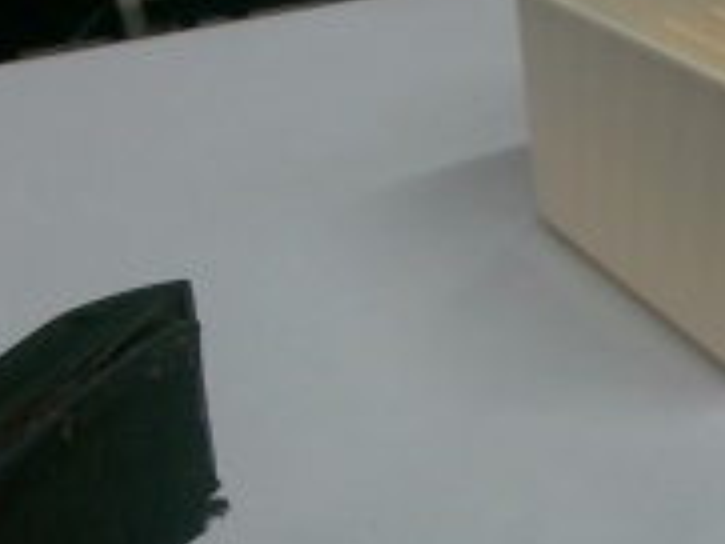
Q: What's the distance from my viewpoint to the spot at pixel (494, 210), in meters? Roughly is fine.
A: 0.33
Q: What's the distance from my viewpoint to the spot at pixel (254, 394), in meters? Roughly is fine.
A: 0.26
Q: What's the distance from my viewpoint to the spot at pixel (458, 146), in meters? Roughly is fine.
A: 0.37
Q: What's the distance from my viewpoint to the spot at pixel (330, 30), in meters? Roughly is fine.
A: 0.49
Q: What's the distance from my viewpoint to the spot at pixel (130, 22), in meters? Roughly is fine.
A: 1.71
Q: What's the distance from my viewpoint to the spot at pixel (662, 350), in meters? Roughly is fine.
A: 0.25
